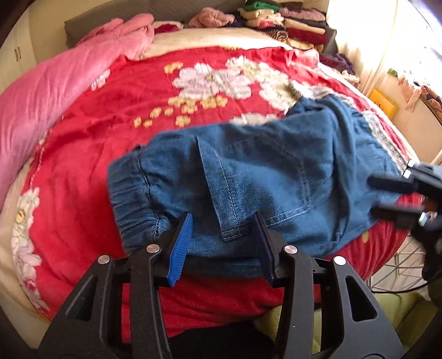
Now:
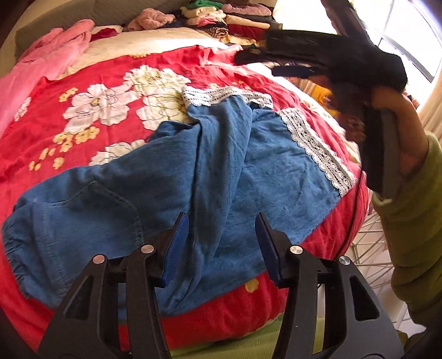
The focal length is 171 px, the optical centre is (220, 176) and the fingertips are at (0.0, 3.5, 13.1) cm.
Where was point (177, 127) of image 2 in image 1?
[307, 109]
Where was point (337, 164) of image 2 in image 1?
[403, 160]
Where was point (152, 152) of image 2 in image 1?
[308, 119]
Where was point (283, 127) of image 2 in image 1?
[366, 125]
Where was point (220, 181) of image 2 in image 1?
[349, 152]
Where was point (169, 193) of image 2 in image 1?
[324, 151]
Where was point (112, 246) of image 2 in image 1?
[283, 190]
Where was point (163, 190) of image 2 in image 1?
[319, 148]
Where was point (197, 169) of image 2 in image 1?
[334, 140]
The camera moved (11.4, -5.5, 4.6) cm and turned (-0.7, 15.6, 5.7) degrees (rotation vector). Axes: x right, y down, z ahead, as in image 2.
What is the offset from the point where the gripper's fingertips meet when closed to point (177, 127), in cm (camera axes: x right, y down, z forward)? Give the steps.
Match in image 1: (307, 109)
Lens distortion: too large to triangulate
Estimated depth ≈ 20.6 cm
Right of the camera ≈ -5.5 cm
Down from the camera ≈ -6.2 cm
From the fingertips = (right, down, depth) - fingertips = (-5.5, -6.2, 20.6) - (0.0, 3.5, 13.1) = (-5.5, -9.7, 7.5) cm
Would closing now pinch that exact spot? no
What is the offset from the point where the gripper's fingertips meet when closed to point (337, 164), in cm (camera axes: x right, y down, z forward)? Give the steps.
Match in image 1: (403, 160)
Lens distortion: too large to triangulate
Estimated depth ≈ 26.2 cm
Right of the camera ≈ 21.7 cm
Down from the camera ≈ -2.2 cm
From the fingertips = (right, down, depth) - fingertips = (21.7, -2.2, 26.2) - (0.0, 3.5, 13.1) = (21.7, -5.7, 13.1) cm
Would closing now pinch that exact spot? no
